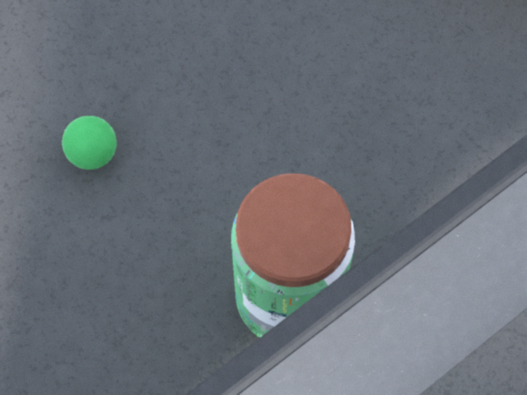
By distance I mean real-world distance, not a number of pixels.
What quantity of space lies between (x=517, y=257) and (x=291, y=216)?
0.751 feet

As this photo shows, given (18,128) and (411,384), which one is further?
(18,128)

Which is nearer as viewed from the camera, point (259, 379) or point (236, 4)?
point (259, 379)

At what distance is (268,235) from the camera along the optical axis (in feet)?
2.417

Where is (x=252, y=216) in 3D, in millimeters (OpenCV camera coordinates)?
(-7, 12, 742)

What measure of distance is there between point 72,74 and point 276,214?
10.74 inches

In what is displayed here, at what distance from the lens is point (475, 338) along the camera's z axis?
2.172ft

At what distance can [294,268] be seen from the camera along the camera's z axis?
729 mm

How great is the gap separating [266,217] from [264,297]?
5.4 centimetres

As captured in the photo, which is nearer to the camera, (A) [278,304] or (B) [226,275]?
(A) [278,304]

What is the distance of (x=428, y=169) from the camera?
90.8cm

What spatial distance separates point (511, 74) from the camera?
36.95 inches

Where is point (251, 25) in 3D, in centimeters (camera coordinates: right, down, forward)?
(-0.9, -13.6, 95.6)

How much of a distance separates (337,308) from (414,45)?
603mm

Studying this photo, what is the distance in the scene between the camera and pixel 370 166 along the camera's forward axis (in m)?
0.909

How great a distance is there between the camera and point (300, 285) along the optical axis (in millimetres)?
735

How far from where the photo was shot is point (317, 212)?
2.436 ft
